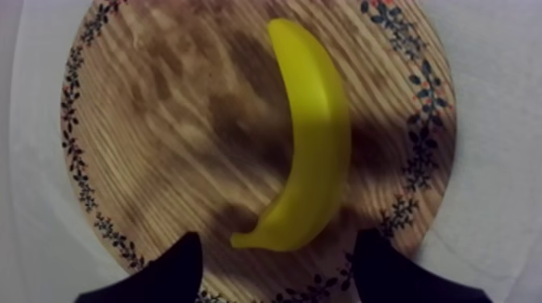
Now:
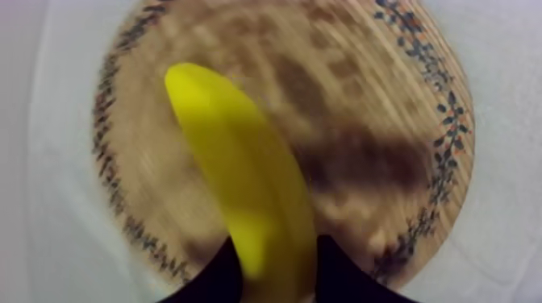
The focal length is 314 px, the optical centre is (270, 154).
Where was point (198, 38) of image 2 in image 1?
[155, 21]
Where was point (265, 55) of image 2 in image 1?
[220, 33]
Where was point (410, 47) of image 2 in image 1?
[376, 13]
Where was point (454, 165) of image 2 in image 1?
[433, 146]
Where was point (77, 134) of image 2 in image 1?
[50, 127]
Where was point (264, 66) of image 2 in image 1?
[218, 45]
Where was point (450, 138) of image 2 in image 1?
[427, 113]
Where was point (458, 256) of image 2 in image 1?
[444, 249]
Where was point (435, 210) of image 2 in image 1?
[413, 199]
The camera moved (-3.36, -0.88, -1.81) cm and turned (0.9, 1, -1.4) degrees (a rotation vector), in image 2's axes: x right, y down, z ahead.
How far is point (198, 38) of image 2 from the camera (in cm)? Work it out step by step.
Same point in image 1: (155, 21)
Lens distortion: too large to triangulate
Depth by eye ≈ 23.8 cm
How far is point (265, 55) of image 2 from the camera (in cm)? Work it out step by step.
Same point in image 1: (220, 33)
Lens distortion: too large to triangulate
Depth by eye ≈ 22.7 cm
